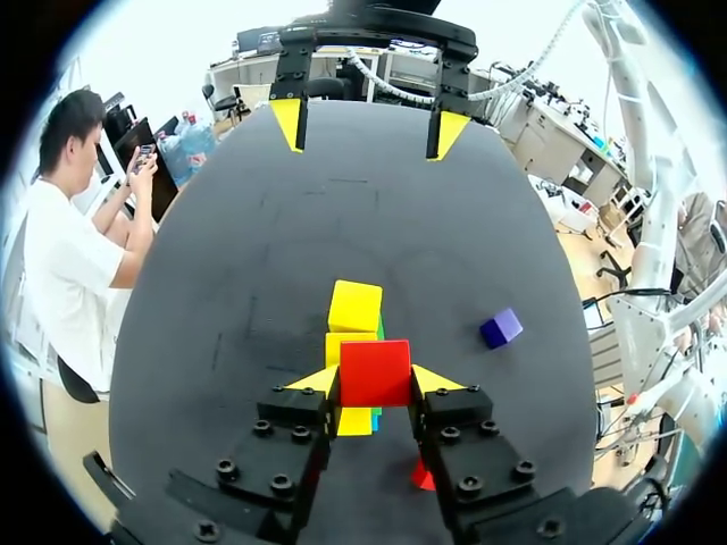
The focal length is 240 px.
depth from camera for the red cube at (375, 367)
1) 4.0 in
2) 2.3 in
1

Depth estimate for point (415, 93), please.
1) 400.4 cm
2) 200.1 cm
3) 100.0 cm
2

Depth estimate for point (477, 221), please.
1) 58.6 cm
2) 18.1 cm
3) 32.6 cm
3

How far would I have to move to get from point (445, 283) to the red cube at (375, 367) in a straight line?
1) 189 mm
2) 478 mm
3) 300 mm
1

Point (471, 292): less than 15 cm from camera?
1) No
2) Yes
1

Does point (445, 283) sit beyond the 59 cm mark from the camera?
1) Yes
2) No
2

